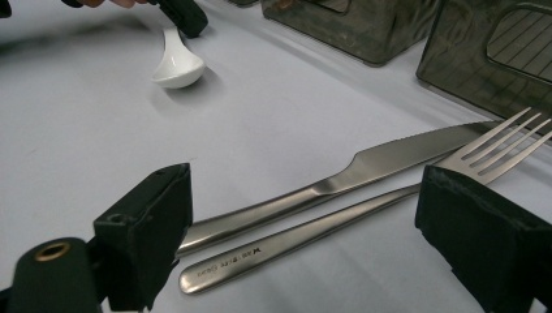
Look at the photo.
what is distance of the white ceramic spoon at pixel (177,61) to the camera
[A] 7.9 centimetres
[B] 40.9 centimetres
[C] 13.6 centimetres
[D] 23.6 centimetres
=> D
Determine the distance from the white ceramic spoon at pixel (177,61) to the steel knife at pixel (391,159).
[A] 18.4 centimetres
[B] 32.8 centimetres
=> A
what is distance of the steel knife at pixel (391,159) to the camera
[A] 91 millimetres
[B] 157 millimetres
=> B
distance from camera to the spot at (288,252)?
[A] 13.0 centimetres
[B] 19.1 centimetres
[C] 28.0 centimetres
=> A
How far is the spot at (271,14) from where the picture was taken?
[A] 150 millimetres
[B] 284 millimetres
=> B
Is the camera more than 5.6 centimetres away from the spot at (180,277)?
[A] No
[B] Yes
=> B
